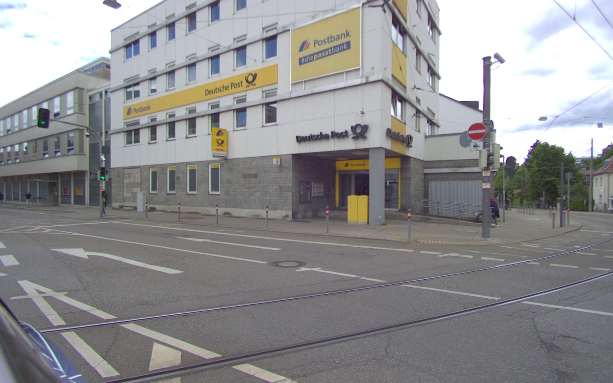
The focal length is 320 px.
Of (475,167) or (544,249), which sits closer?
(544,249)

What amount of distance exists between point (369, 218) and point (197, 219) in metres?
9.84

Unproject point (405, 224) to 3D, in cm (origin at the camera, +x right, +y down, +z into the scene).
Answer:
(470, 152, 1447)

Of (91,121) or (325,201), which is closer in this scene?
(325,201)

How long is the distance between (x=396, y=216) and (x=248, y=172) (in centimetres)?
859

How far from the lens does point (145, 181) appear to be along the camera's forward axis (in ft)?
80.6

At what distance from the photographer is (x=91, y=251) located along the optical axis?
8.05m

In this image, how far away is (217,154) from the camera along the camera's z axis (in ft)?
61.7

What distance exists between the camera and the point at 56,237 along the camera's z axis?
10811 mm

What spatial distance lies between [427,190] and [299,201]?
8894mm

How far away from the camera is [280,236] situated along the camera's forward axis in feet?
37.3

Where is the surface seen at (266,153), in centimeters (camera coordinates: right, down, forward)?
(-198, -198, 1768)

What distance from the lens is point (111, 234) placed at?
1194cm

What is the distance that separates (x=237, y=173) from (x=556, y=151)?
82984 millimetres

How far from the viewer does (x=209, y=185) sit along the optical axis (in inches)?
807

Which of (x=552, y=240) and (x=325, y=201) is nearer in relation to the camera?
(x=552, y=240)

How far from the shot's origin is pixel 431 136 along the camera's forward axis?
20.4 metres

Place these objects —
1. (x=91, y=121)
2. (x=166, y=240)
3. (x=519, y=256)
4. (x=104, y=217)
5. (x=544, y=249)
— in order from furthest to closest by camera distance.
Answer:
1. (x=91, y=121)
2. (x=104, y=217)
3. (x=166, y=240)
4. (x=544, y=249)
5. (x=519, y=256)

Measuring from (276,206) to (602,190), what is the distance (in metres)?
63.9

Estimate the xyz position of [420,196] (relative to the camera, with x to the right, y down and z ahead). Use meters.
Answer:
(7.29, 0.33, 19.66)

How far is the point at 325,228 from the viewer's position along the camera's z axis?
1335 centimetres

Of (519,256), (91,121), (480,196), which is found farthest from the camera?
(91,121)

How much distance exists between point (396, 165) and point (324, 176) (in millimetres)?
4264
